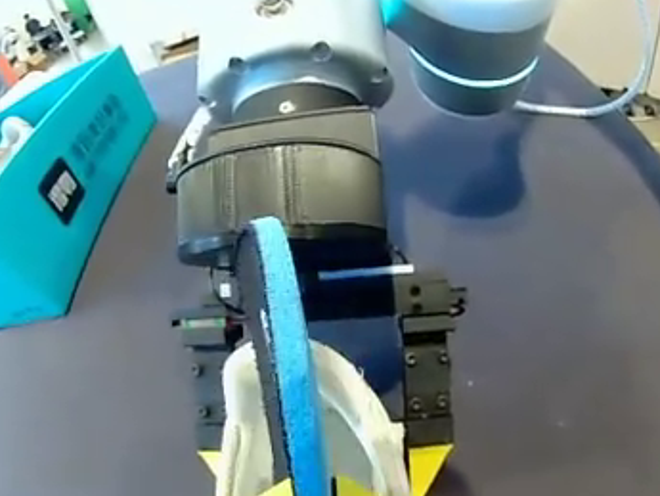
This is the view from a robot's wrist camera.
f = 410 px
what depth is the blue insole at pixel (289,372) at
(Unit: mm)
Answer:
approx. 84 millimeters
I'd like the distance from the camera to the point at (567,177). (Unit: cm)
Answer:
approx. 33.4 centimeters
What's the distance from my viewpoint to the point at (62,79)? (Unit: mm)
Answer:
approx. 486 millimeters
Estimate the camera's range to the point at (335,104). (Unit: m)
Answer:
approx. 0.164 meters
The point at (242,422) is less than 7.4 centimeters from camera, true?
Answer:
nope
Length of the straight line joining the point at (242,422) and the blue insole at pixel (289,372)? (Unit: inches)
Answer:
approx. 2.8 inches
